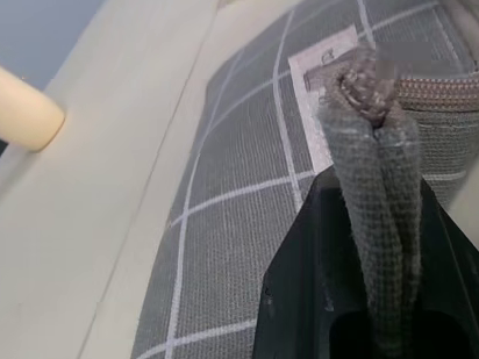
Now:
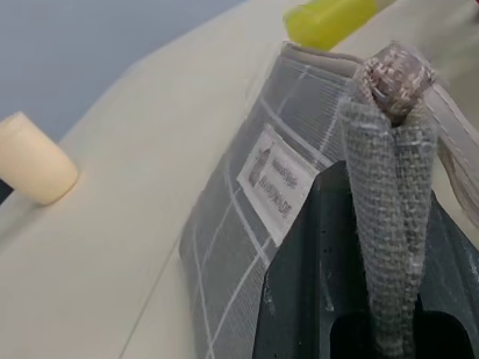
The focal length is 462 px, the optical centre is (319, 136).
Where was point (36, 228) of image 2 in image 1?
[31, 176]
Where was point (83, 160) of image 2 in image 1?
[69, 99]
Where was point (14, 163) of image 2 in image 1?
out of view
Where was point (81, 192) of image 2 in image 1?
[69, 134]
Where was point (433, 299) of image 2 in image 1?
on the gripper
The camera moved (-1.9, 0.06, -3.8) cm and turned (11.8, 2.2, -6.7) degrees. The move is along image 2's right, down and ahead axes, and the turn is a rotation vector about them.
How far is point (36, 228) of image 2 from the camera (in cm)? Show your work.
Same point in image 1: (31, 176)
Lens distortion: small
Without the rotation = (31, 176) rotated by (-11.8, -2.2, 6.7) degrees = (-13, 239)
Shift in x = -13 − 36 = -49 px
Pixels from centre = -13 − 319 = -332 px
Depth = (focal length × move right − pixels from centre × move ahead) ÷ shift = (462 × (-1.9) − (-332) × (-3.8)) ÷ (-49) = (-877.8 − 1261.6) ÷ (-49) = -2139.4 ÷ (-49) = 43.7 cm
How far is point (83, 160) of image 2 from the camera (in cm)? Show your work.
Same point in image 1: (69, 99)
Lens distortion: small
Without the rotation = (69, 99) rotated by (-11.8, -2.2, 6.7) degrees = (47, 164)
Shift in x = 47 − 83 = -36 px
Pixels from centre = 47 − 319 = -272 px
Depth = (focal length × move right − pixels from centre × move ahead) ÷ shift = (462 × (-1.9) − (-272) × (-3.8)) ÷ (-36) = (-877.8 − 1033.6) ÷ (-36) = -1911.4 ÷ (-36) = 53.1 cm
